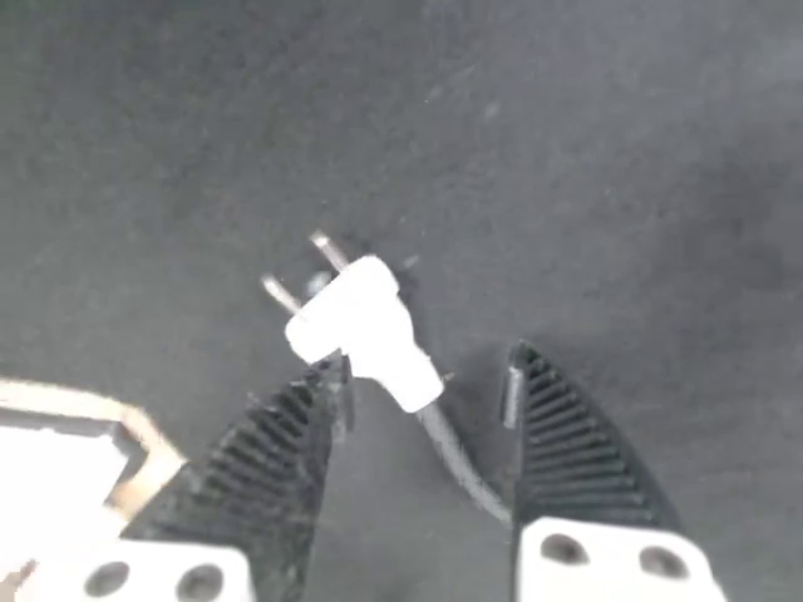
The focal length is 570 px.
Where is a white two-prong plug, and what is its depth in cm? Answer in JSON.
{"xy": [339, 325], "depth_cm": 12.0}
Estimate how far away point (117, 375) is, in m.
0.138
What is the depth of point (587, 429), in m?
0.099
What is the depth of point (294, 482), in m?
0.092
